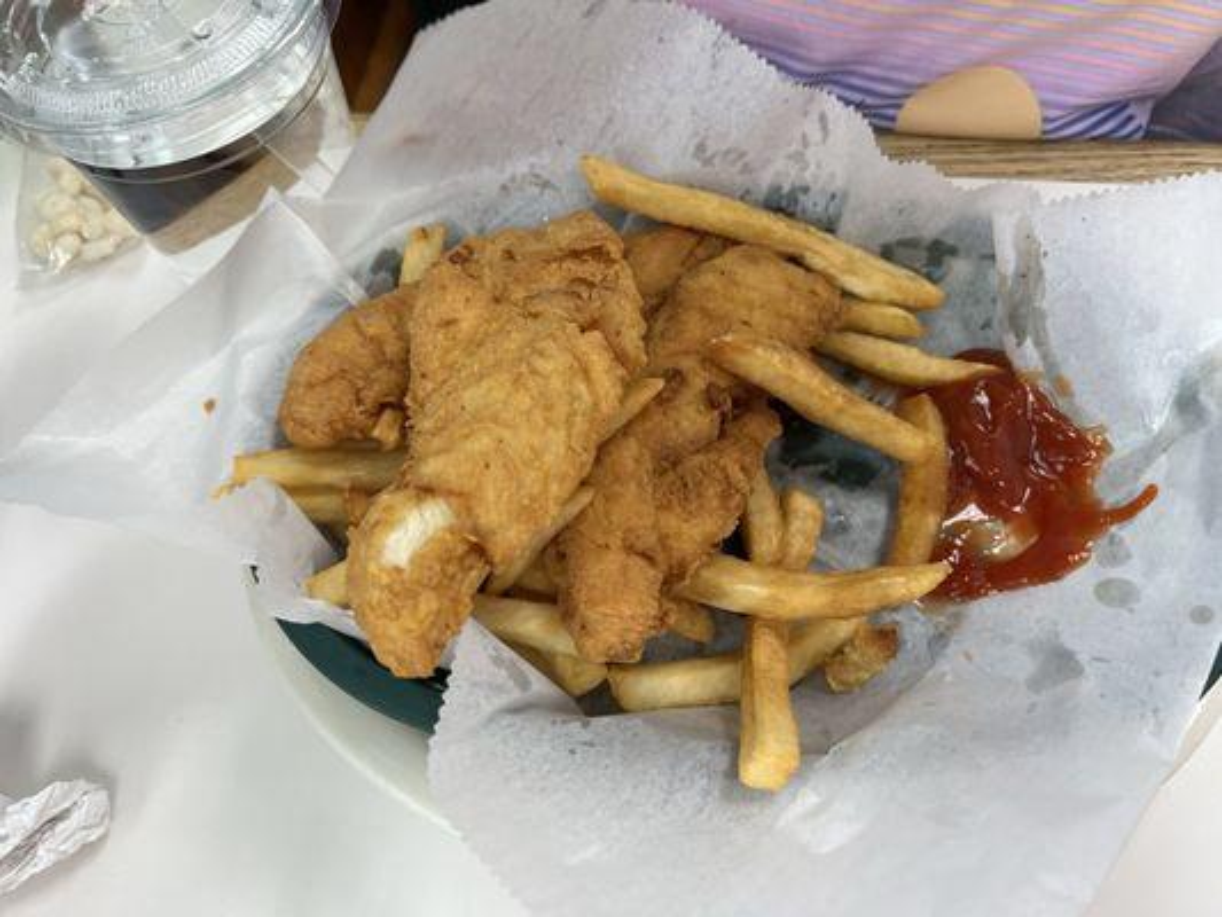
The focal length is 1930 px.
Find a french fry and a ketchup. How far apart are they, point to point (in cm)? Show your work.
French fry: at (762, 230), depth ≈ 49.0 cm
Ketchup: at (1019, 484), depth ≈ 48.6 cm
Offset in the image plane ≈ 9.1 cm
Depth offset = 49.0 - 48.6 = 0.4 cm
Straight-line distance = sqrt(offset in the image plane^2 + depth offset^2) = sqrt(9.1^2 + 0.4^2) = 9.1 cm
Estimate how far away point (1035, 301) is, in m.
0.500
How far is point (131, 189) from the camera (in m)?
0.550
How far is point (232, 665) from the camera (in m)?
0.508
